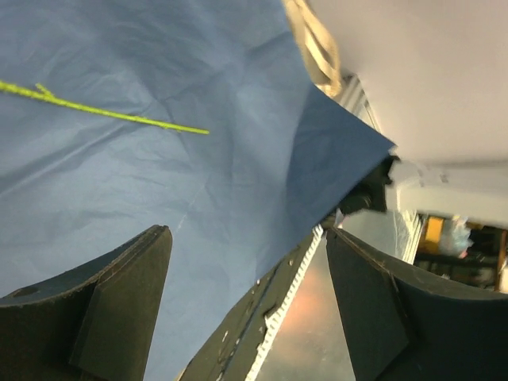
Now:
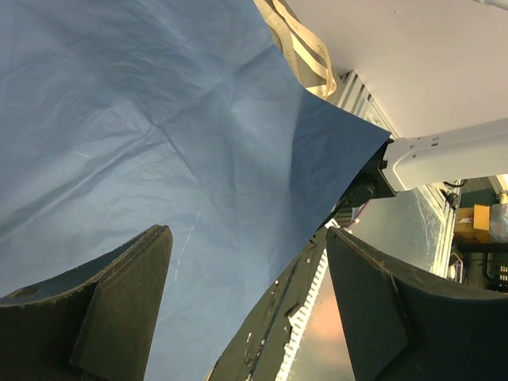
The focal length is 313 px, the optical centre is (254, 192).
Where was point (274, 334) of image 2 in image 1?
[249, 334]
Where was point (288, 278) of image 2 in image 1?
[269, 278]
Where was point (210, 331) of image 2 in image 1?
[191, 326]
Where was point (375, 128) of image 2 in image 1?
[381, 138]
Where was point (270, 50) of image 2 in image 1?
[284, 36]
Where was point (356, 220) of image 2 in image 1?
[339, 225]
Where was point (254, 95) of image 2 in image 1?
[262, 83]
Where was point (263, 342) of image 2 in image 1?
[237, 342]
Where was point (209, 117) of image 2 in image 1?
[215, 100]
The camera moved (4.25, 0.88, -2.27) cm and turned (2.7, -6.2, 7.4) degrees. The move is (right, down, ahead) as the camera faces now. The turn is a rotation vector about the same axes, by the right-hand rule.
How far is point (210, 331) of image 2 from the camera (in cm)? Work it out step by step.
Same point in image 1: (191, 326)
Lens distortion: small
Without the rotation = (191, 326) rotated by (-2.7, 6.2, -7.4) degrees = (243, 347)
Disparity in x = 243 - 210 = 33 px
Pixels from centre = 243 - 254 = -11 px
Depth = (focal length × move right - pixels from centre × move ahead) / disparity = (313 × 4.25 - (-11) × (-2.27)) / 33 = (1330.25 - 24.97) / 33 = 1305.28 / 33 = 39.6 cm
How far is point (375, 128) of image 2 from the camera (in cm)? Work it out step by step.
Same point in image 1: (381, 138)
Lens distortion: small
Without the rotation = (381, 138) rotated by (-2.7, 6.2, -7.4) degrees = (413, 132)
Disparity in x = 413 - 375 = 38 px
Pixels from centre = 413 - 254 = 159 px
Depth = (focal length × move right - pixels from centre × move ahead) / disparity = (313 × 4.25 - 159 × (-2.27)) / 38 = (1330.25 - (-360.93)) / 38 = 1691.18 / 38 = 44.5 cm
